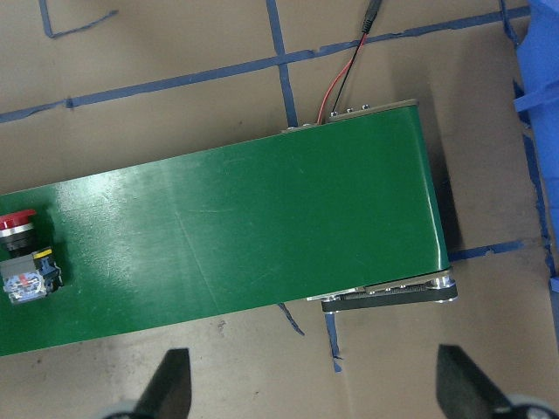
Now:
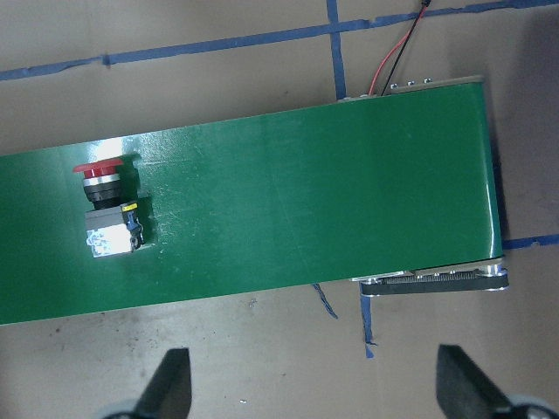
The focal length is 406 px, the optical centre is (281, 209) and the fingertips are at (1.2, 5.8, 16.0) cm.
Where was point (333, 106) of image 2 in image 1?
[272, 139]
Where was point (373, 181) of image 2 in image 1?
[316, 206]
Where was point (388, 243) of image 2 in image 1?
[337, 263]
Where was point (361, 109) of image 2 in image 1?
[299, 140]
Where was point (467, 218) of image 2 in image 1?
[411, 236]
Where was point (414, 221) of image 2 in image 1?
[360, 241]
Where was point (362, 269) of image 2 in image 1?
[314, 289]
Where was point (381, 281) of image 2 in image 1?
[339, 298]
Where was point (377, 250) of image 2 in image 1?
[327, 270]
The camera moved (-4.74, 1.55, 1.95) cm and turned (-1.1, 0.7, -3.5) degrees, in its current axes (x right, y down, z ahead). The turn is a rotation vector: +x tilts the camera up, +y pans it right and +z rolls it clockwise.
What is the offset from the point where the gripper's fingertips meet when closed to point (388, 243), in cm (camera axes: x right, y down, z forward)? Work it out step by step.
Match in image 1: (337, 263)
Lens distortion: small
Without the rotation = (337, 263) rotated by (1.1, -0.7, 3.5) degrees = (329, 258)
Shift in x = 329 − 388 = -59 px
Pixels from centre = 329 − 281 = 48 px
Depth = (focal length × move right − pixels from centre × move ahead) ÷ shift = (406 × (-4.74) − 48 × 1.95) ÷ (-59) = (-1924.44 − 93.6) ÷ (-59) = -2018.04 ÷ (-59) = 34.2 cm
Right of the camera = (x − centre x) × depth ÷ focal length = (388 − 281) × 34.2 ÷ 406 = 9.0 cm
Down from the camera = (y − centre y) × depth ÷ focal length = (243 − 209) × 34.2 ÷ 406 = 2.9 cm
From the fingertips = (right, down, depth) − fingertips = (9.0, 2.9, 34.2) − (1.2, 5.8, 16.0) = (7.8, -2.9, 18.2) cm
Between the fingers? no
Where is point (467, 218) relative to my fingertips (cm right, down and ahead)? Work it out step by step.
Match in image 1: (411, 236)
Lens distortion: small
Without the rotation = (411, 236) rotated by (1.1, -0.7, 3.5) degrees = (404, 236)
Shift in x = 404 − 467 = -63 px
Pixels from centre = 404 − 281 = 123 px
Depth = (focal length × move right − pixels from centre × move ahead) ÷ shift = (406 × (-4.74) − 123 × 1.95) ÷ (-63) = (-1924.44 − 239.85) ÷ (-63) = -2164.29 ÷ (-63) = 34.4 cm
Right of the camera = (x − centre x) × depth ÷ focal length = (467 − 281) × 34.4 ÷ 406 = 15.8 cm
Down from the camera = (y − centre y) × depth ÷ focal length = (218 − 209) × 34.4 ÷ 406 = 0.8 cm
From the fingertips = (right, down, depth) − fingertips = (15.8, 0.8, 34.4) − (1.2, 5.8, 16.0) = (14.6, -5.0, 18.4) cm
Between the fingers? no
